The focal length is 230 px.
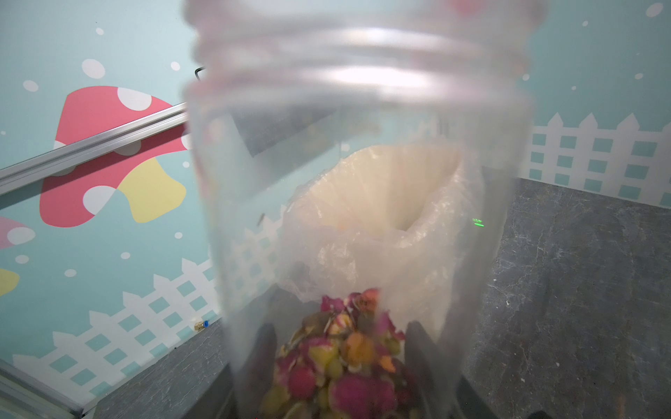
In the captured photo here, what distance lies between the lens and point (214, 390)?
0.046 metres

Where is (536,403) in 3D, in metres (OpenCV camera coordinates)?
(0.248, 0.235, 0.293)

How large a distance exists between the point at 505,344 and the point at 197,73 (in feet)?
2.282

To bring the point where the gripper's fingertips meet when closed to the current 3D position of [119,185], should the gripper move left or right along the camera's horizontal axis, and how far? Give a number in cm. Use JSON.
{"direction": "left", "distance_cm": 41.6}

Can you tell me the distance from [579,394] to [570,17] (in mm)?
639

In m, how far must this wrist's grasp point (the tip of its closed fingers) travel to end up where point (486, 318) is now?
0.407

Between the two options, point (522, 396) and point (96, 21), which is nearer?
point (522, 396)

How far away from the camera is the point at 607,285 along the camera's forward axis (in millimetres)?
378

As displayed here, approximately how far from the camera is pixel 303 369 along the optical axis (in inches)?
2.69

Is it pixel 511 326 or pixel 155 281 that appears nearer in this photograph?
pixel 511 326

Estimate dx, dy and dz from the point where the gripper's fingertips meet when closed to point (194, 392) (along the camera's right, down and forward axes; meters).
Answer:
(-0.271, 0.283, 0.344)

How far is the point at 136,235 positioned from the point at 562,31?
0.979 m

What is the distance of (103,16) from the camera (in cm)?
38.3

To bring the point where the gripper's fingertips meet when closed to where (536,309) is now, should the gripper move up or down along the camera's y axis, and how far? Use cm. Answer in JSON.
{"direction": "down", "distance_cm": 11.1}

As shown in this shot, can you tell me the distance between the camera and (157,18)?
1.366 feet

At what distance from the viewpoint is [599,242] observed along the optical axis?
440mm

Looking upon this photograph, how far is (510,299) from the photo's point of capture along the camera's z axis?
1.326 feet

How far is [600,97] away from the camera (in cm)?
49.9

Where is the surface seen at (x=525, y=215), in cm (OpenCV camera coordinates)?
(43.4, 2.8, 54.6)

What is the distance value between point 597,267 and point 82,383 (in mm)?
1027

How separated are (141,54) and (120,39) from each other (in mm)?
31

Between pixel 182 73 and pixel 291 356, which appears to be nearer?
pixel 291 356

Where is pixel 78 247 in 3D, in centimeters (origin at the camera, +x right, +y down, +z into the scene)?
(-48.5, 7.6, 43.6)

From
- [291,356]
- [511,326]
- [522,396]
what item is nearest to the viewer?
[291,356]

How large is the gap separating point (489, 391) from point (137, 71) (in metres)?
0.734

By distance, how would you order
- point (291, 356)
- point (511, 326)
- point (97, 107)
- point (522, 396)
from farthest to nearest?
point (97, 107), point (511, 326), point (522, 396), point (291, 356)

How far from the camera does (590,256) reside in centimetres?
42.4
